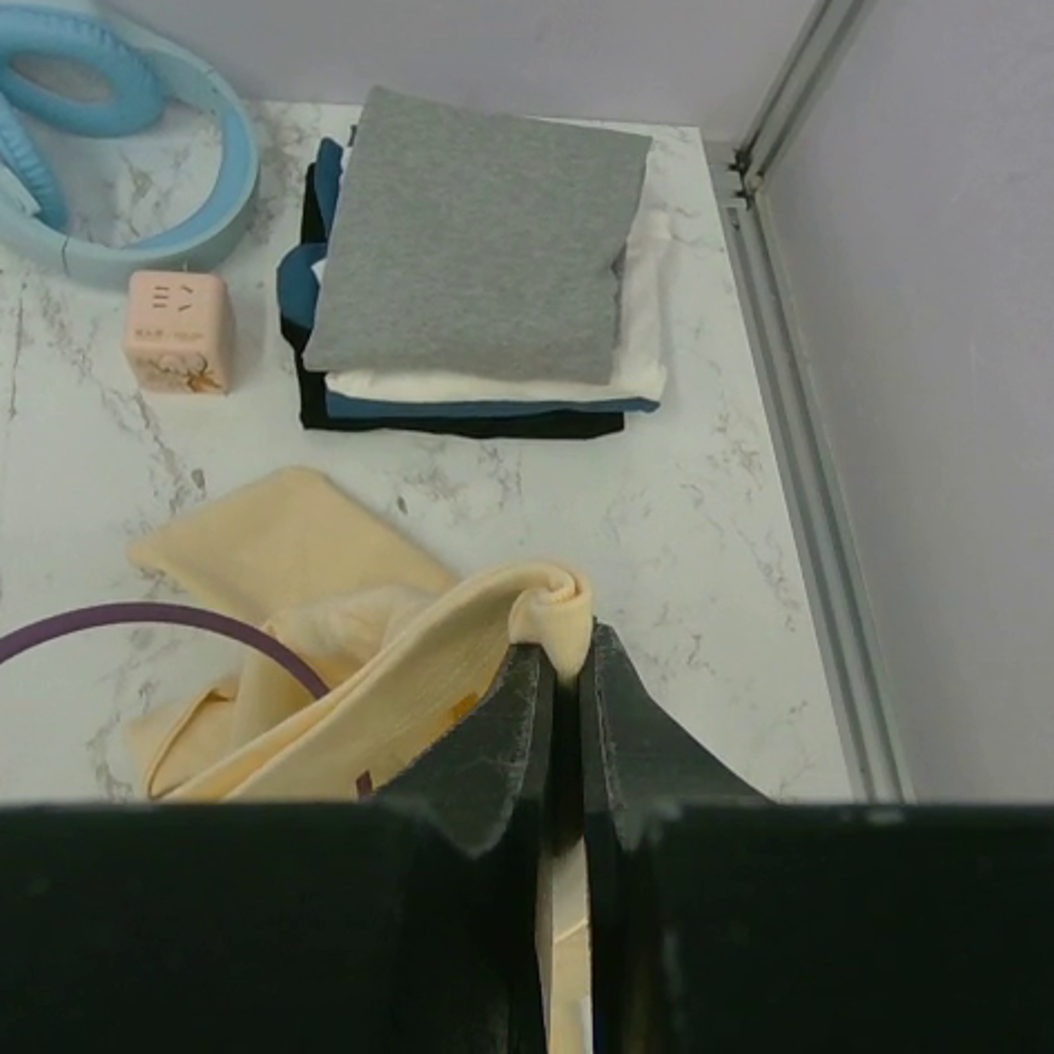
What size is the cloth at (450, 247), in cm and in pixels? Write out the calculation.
Actual span ≈ 18.2 cm
Opposite edges: (335, 227), (618, 278)
Span in pixels = √((618 - 335)² + (278 - 227)²) = 288 px
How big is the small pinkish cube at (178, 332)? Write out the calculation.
Actual span ≈ 7.4 cm
Opposite edges: (176, 390), (182, 272)
Span in pixels = √((182 - 176)² + (390 - 272)²) = 118 px
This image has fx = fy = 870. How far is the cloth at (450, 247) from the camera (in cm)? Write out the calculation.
Distance = focal length · actual span / span in pixels = 870 · 18.2 / 288 = 55.0 cm
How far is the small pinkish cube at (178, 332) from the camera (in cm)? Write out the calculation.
Distance = focal length · actual span / span in pixels = 870 · 7.4 / 118 = 54.6 cm
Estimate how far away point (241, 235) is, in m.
0.61
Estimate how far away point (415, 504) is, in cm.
57.9
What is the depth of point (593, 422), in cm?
61.3
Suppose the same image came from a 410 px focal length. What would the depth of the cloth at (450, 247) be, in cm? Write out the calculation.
Distance = focal length · actual span / span in pixels = 410 · 18.2 / 288 = 25.9 cm
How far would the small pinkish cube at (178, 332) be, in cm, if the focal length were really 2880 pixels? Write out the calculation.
Distance = focal length · actual span / span in pixels = 2880 · 7.4 / 118 = 180.6 cm
